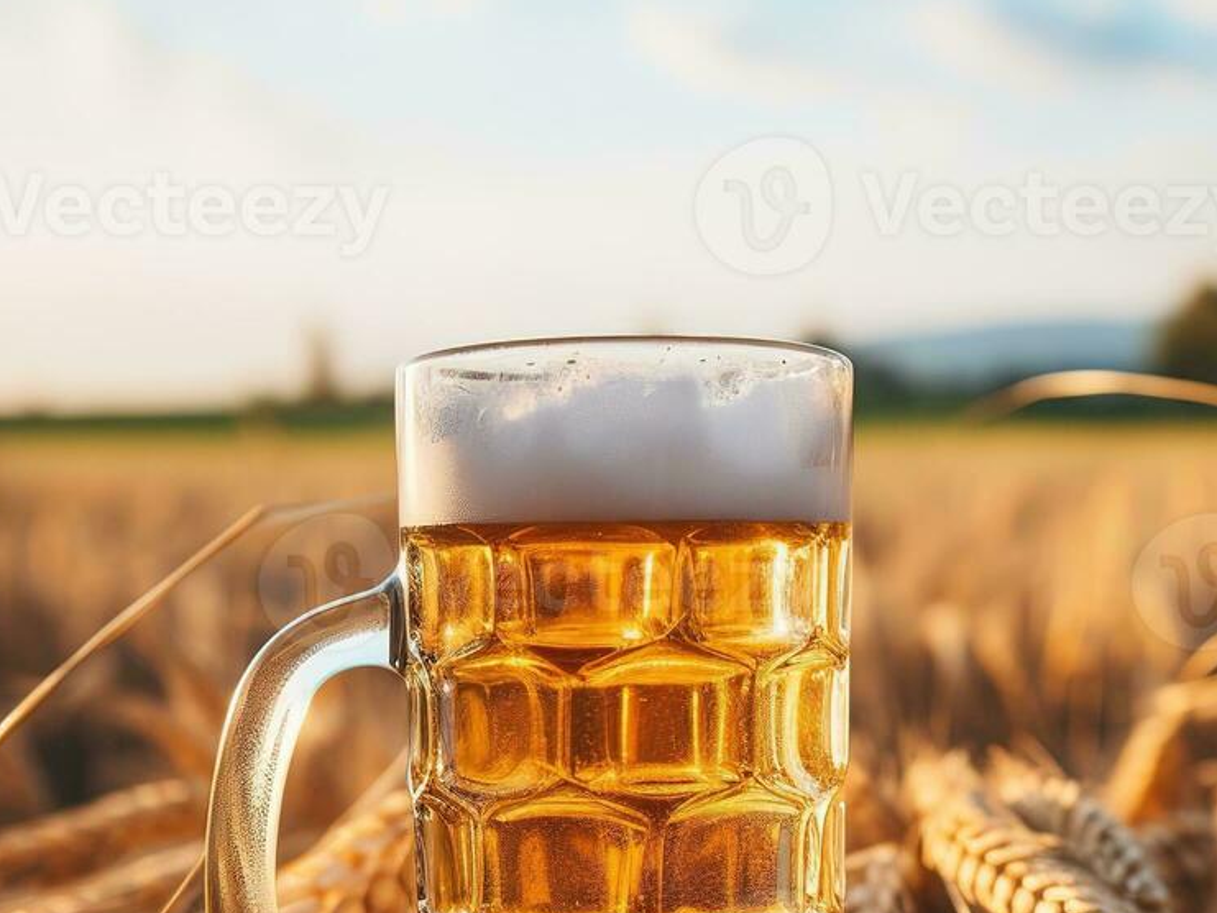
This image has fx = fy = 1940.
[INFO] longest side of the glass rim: 0.082 m.
